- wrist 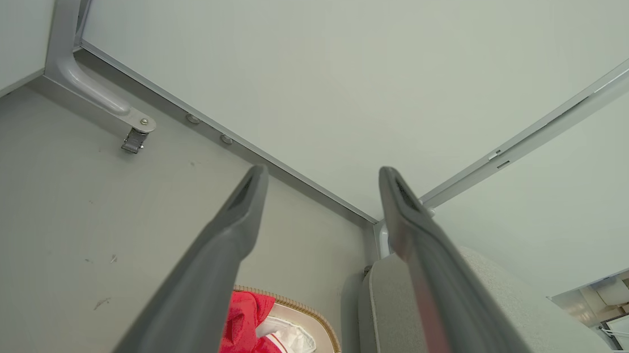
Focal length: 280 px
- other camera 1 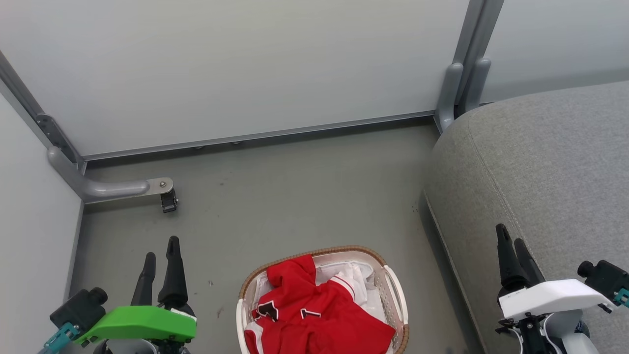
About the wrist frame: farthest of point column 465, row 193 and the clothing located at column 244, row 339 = Point column 465, row 193.
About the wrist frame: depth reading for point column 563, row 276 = 44.7 inches.
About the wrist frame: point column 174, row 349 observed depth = 2.1 inches.
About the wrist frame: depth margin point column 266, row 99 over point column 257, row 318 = 10.1 inches.
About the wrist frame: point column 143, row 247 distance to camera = 20.6 inches.
